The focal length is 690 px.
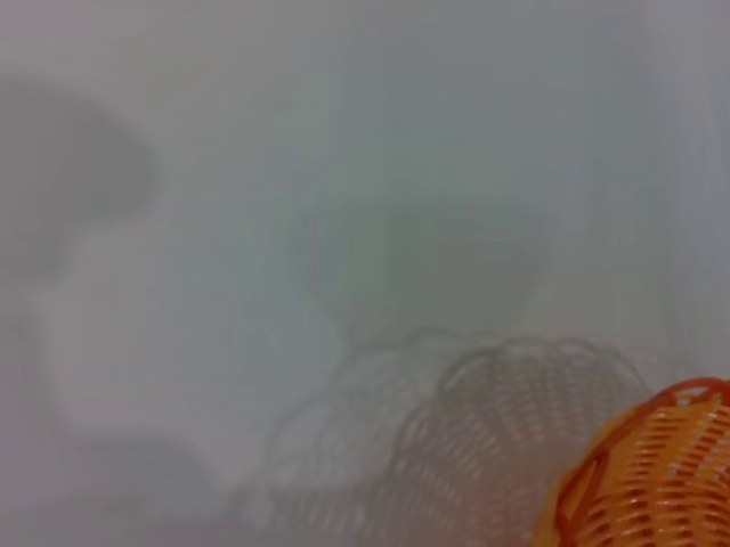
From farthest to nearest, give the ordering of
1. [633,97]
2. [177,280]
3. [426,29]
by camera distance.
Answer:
[633,97] > [426,29] > [177,280]

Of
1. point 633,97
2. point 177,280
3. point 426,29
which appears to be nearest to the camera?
point 177,280

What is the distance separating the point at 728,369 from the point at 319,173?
0.243 metres

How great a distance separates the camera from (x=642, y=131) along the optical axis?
0.343m

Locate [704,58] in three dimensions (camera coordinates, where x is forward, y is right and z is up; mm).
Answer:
(392, 194, 122)

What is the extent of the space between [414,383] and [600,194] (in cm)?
14.0

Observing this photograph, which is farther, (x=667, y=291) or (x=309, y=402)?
(x=667, y=291)

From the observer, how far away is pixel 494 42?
286mm

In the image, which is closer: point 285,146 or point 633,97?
point 285,146

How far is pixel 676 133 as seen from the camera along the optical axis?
0.362m

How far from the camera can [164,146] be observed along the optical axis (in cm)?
20.0

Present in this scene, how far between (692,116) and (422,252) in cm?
21.4

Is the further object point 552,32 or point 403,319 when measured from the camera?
point 552,32

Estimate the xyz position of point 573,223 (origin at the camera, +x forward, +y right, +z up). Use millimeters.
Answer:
(301, 93, 23)

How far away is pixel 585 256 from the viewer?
302mm

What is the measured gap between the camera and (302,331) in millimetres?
215

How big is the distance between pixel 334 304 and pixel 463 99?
104 mm

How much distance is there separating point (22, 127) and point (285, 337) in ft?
0.301

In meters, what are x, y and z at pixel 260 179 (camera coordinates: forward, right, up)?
(0.216, -0.030, 0.030)

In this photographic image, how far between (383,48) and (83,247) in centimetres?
12.8

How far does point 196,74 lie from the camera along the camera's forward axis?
0.210 meters

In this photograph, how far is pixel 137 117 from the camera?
19.7cm

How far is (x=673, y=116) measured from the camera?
1.188 ft
